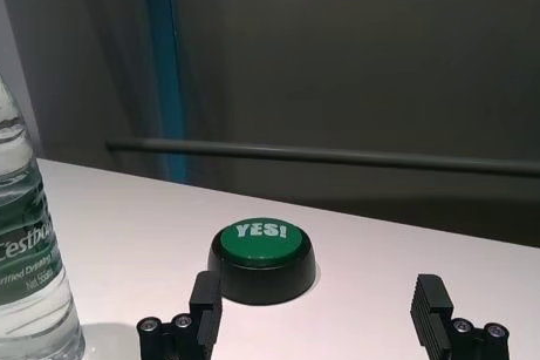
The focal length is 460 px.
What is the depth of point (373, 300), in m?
0.346
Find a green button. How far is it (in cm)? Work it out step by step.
Location: (257, 242)
Opposite edges: (221, 242), (301, 242)
Apparent span = 301 - 221 = 80 px
Real span ≈ 6.1 cm
Distance from the camera = focal length * real span / apparent span = 460 * 6.1 / 80 = 35.1 cm
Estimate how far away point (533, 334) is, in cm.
30.9
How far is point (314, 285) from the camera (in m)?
0.364
